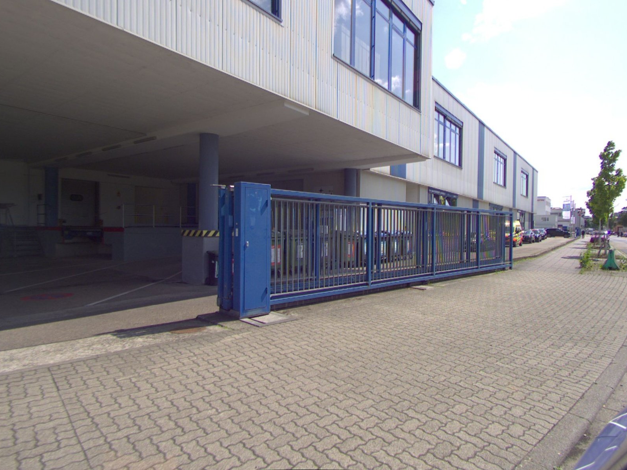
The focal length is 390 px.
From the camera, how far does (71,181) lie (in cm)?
2141

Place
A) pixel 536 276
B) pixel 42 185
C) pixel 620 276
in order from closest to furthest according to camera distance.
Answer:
pixel 536 276
pixel 620 276
pixel 42 185

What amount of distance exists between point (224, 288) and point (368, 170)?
523 inches

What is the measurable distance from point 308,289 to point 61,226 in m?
19.2

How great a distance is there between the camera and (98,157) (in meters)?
15.5

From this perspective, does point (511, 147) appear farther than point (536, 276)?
Yes

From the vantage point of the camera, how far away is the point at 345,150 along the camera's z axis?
15.0 meters

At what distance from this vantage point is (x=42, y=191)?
64.6ft

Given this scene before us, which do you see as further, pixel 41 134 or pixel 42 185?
pixel 42 185

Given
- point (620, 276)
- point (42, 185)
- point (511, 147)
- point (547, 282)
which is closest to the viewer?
point (547, 282)

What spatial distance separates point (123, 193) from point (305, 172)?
1170 cm

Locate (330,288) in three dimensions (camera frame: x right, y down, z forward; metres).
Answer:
(0.34, 1.04, 7.82)

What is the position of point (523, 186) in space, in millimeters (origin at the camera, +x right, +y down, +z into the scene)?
(26880, -5961, 50078)

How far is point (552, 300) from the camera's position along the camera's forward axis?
8358mm

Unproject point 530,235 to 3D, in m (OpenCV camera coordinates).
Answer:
(25.11, 0.11, 45.31)

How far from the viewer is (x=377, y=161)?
16.5m

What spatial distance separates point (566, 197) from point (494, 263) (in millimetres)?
65979

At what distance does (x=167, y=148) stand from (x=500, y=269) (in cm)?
1223

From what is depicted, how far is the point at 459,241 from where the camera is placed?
11.3 m

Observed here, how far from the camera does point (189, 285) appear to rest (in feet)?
35.1

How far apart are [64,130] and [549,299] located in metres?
14.2

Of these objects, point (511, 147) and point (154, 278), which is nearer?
point (154, 278)

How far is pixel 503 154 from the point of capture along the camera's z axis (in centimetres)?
4082
